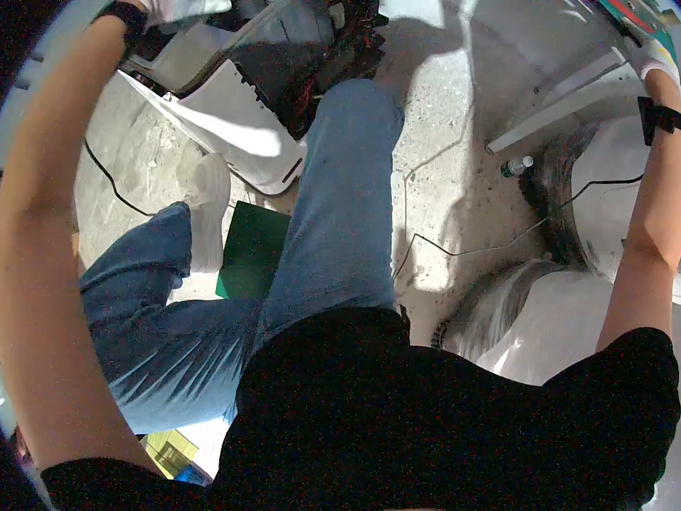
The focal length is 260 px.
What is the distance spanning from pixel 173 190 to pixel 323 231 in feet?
2.903

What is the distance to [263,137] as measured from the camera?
0.521 metres

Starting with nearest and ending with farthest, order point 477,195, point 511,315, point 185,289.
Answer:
point 511,315, point 477,195, point 185,289

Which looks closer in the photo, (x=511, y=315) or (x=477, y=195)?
(x=511, y=315)

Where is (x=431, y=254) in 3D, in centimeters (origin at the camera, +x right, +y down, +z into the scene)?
(30.4, -0.5, 84.2)

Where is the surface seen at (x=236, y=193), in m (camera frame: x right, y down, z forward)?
(-0.380, -0.226, 0.887)

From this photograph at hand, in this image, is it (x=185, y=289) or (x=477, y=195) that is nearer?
(x=477, y=195)

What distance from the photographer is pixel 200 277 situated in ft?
3.016

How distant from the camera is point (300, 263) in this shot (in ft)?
1.307

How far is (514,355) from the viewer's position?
1.584 feet

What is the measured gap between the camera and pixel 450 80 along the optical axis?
2.577ft

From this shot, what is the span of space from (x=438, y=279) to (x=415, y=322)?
0.556 ft

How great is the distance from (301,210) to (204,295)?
29.76 inches

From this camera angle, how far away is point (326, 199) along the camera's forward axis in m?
0.392

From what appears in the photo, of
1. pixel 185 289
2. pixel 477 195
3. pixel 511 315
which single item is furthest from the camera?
pixel 185 289

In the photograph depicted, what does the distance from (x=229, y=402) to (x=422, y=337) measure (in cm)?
70.0

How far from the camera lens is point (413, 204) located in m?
0.838

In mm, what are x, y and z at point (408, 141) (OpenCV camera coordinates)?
(225, -399, 830)

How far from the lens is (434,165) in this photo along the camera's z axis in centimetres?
82.6

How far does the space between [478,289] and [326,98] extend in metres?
0.704

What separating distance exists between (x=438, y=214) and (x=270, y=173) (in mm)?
547

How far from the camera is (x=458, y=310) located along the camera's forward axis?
2.595ft
